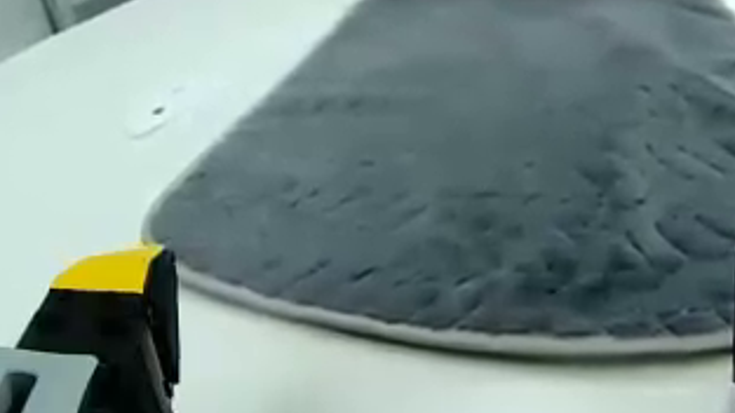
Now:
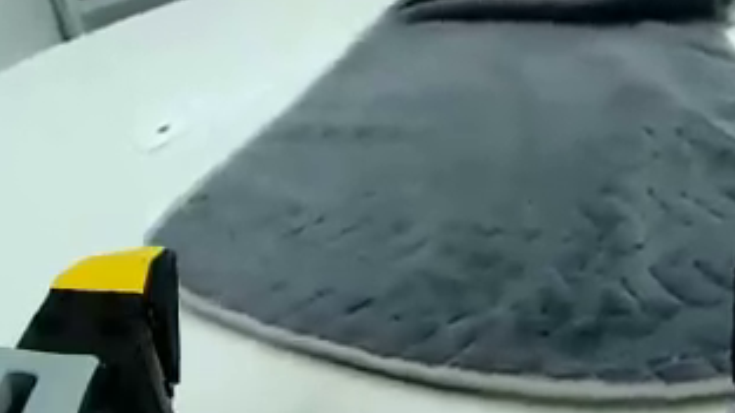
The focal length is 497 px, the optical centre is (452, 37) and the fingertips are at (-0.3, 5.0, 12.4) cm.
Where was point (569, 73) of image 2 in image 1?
[561, 37]
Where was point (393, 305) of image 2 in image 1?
[397, 272]
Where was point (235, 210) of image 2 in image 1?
[232, 186]
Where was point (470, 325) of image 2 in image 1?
[476, 287]
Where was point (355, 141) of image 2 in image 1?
[349, 113]
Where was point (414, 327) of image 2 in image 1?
[418, 292]
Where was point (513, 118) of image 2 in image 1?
[507, 83]
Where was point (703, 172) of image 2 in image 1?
[699, 126]
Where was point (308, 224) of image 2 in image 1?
[303, 197]
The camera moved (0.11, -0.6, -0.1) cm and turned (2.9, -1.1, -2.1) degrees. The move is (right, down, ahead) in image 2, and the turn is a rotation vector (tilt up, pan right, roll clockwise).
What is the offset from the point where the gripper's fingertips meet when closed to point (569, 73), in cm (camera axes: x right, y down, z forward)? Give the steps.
Same point in image 1: (561, 37)
Lens distortion: small
Corrected for the turn = (561, 37) rotated by (-2.9, 1.1, 2.1) degrees = (571, 66)
Parallax in y = 66 - 73 = -7 px, too small to triangulate
Depth ≈ 34.6 cm
Right of the camera ≈ 8.3 cm
Down from the camera ≈ 2.6 cm
Offset = (right, down, depth) - fingertips = (8.3, 2.6, 34.6) - (-0.3, 5.0, 12.4) = (8.6, -2.4, 22.2) cm
Between the fingers? no
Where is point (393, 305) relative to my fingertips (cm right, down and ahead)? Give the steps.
Same point in image 1: (397, 272)
Lens distortion: too large to triangulate
Depth ≈ 16.5 cm
Right of the camera ≈ -2.2 cm
Down from the camera ≈ 10.0 cm
Offset = (right, down, depth) - fingertips = (-2.2, 10.0, 16.5) - (-0.3, 5.0, 12.4) = (-1.9, 5.0, 4.1) cm
Between the fingers? no
